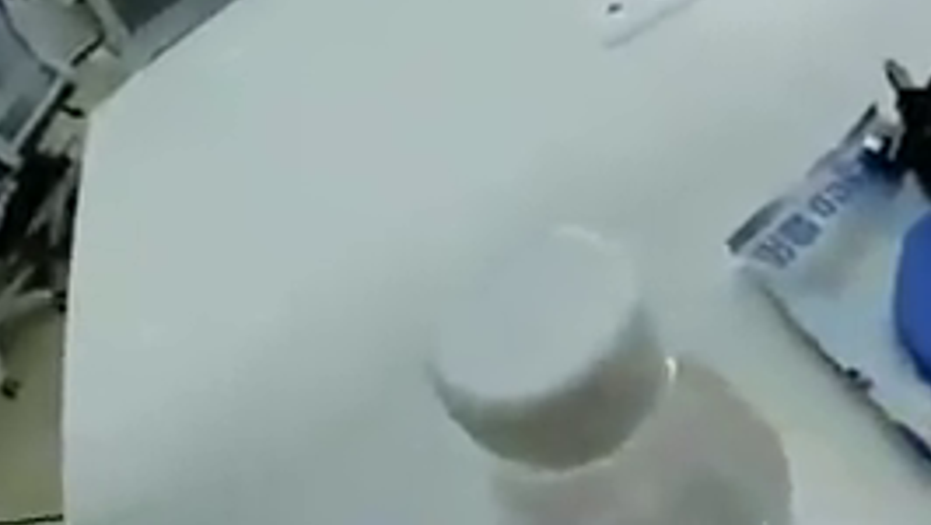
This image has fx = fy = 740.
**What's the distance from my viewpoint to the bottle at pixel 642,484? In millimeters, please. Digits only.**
108

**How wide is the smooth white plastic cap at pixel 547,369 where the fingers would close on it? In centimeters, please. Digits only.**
2.9

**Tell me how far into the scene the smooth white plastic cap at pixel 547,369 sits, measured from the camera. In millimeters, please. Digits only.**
90

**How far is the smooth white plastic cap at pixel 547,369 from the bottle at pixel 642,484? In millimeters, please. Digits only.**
30

